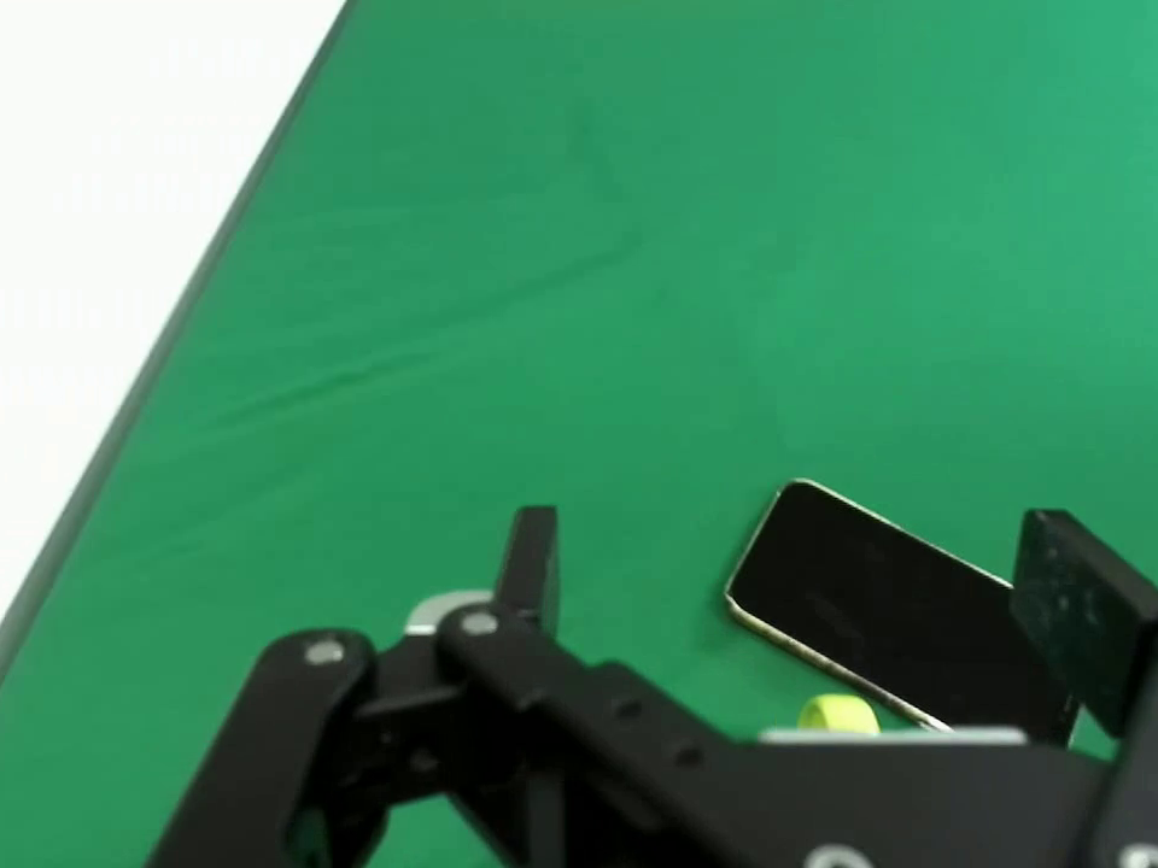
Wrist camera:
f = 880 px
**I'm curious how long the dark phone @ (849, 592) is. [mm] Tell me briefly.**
From one end to the other, the dark phone @ (849, 592) is roughly 147mm.

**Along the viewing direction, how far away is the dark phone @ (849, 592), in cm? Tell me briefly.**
The dark phone @ (849, 592) has a depth from the camera of 38.2cm.

